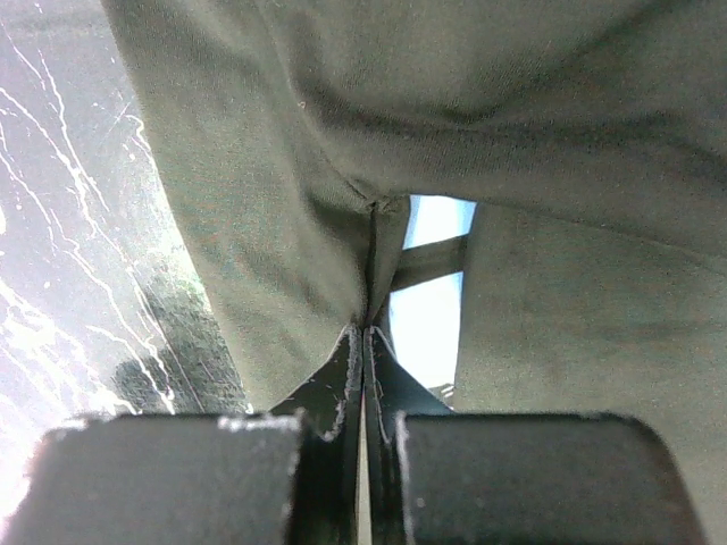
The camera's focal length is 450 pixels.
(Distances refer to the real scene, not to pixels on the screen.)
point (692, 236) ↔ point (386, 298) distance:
87mm
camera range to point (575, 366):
146mm
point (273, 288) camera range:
153mm
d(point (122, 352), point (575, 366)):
199mm
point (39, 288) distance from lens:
206mm
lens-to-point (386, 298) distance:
150mm
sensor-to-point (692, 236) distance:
113mm
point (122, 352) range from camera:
214mm
